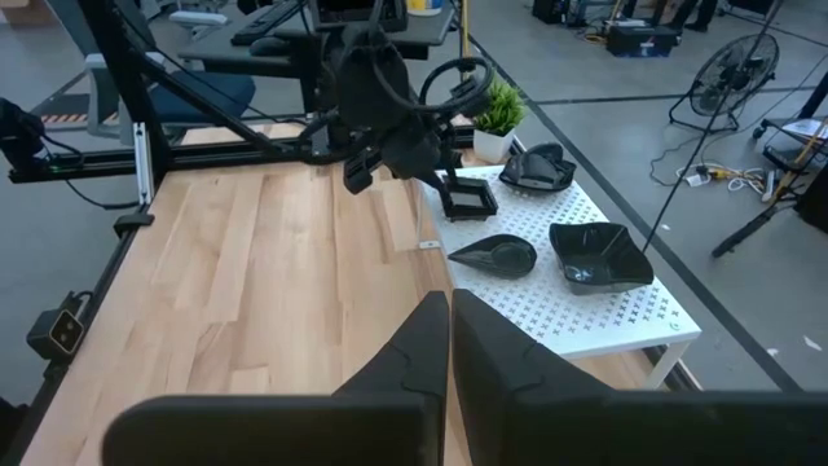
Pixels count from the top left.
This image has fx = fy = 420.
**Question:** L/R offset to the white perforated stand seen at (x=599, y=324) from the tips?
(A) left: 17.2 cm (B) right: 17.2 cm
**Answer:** (B)

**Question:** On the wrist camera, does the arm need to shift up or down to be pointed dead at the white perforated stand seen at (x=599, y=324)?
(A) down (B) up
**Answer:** (A)

